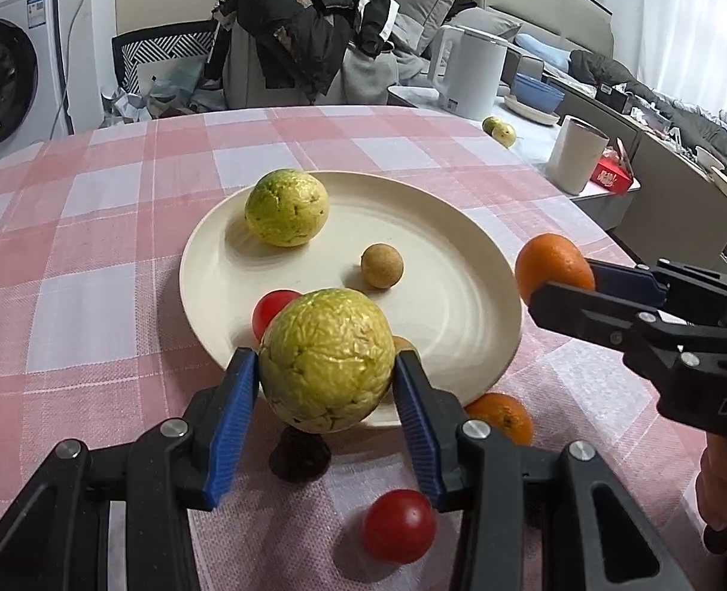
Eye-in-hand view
larger camera distance point x=186, y=216 or point x=604, y=40: point x=604, y=40
distant one of point x=279, y=251, point x=413, y=32: point x=413, y=32
depth of point x=405, y=217: 27 cm
